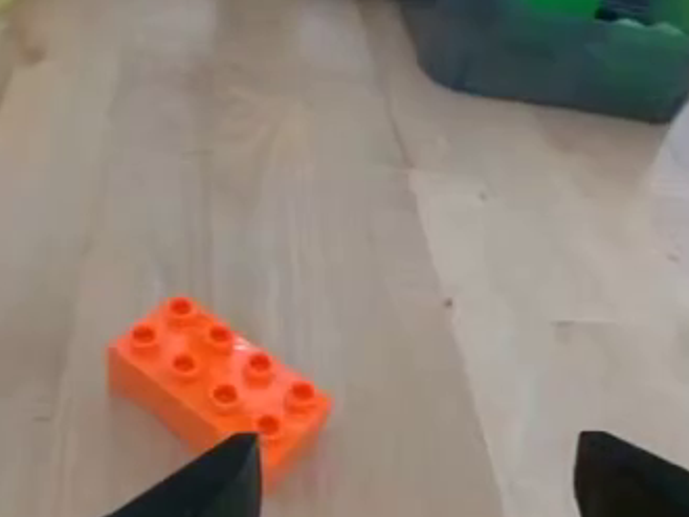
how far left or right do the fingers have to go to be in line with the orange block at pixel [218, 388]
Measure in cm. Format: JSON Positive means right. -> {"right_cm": -4.8}
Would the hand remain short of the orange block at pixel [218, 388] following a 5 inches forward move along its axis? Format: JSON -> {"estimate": false}
